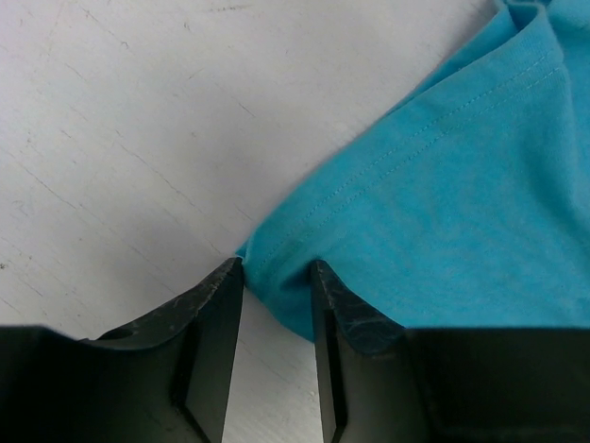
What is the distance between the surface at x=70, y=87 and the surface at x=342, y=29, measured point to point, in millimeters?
Around 111 millimeters

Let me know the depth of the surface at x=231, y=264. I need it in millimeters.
Around 138 millimeters

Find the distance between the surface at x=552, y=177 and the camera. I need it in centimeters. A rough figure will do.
Around 14 centimeters

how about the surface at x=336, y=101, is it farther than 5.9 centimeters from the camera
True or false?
True

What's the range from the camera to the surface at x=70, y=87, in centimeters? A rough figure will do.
Around 15 centimeters

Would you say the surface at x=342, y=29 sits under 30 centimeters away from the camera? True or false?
True

